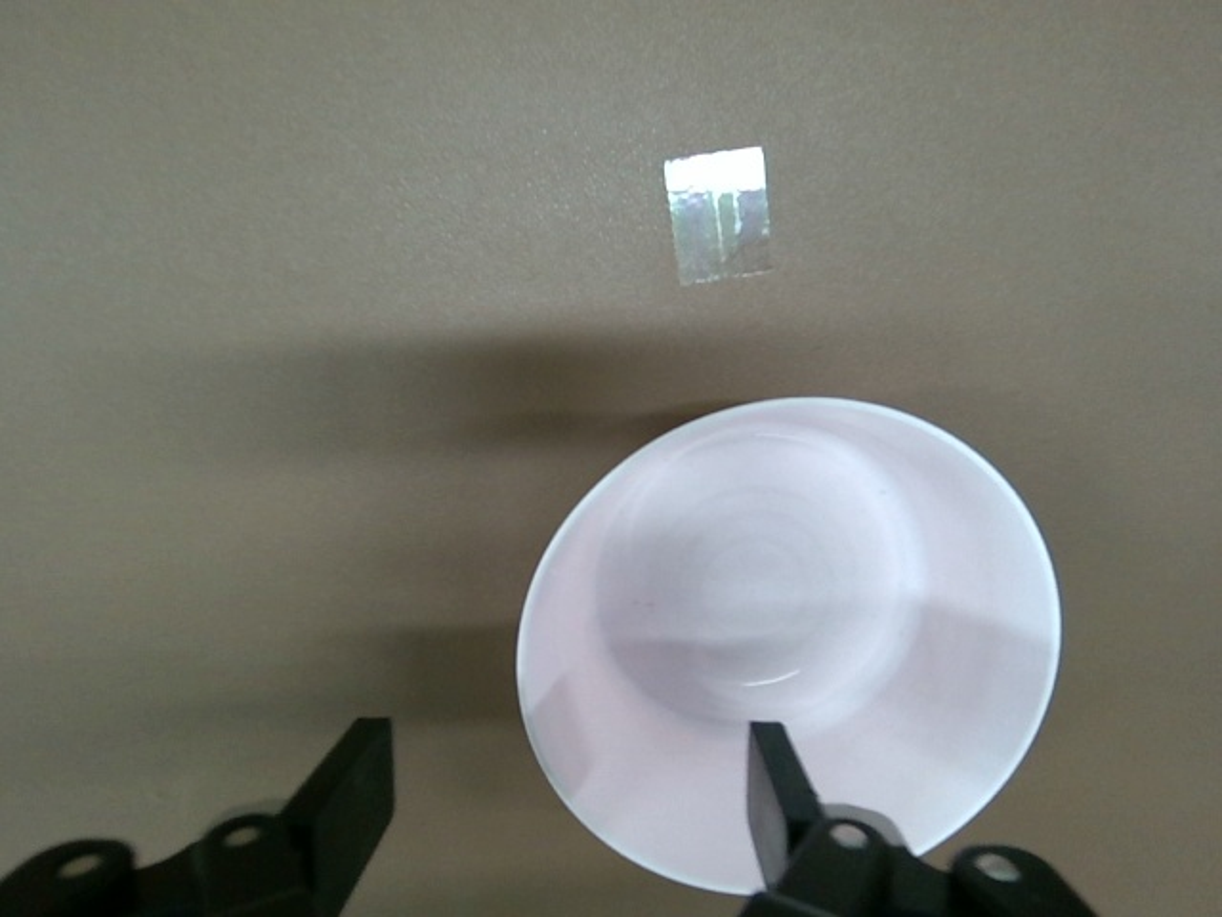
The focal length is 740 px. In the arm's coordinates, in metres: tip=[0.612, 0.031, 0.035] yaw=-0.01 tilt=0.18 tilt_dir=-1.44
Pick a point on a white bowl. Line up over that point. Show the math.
White bowl: at (816, 564)
Going straight down, the gripper lands at: (572, 715)
Gap right in the picture ~ 0.067 m
Gap up in the picture ~ 0.023 m
Picture right, in the arm's axes = (cos(yaw), sin(yaw)) = (cos(-0.01), sin(-0.01)) = (1.000, -0.010)
Picture up, in the arm's axes = (-sin(yaw), cos(yaw)) = (0.010, 1.000)
Move = gap right * picture right + gap up * picture up = 0.067 * (1.000, -0.010) + 0.023 * (0.010, 1.000) = (0.067, 0.022) m
Goal = tip + move = (0.612, 0.031) + (0.067, 0.022) = (0.679, 0.053) m
Distance to move = sqrt(0.067**2 + 0.022**2) = 0.071 m
Lined up to begin with (within 0.02 m)? 0.071 >= 0.02, so no
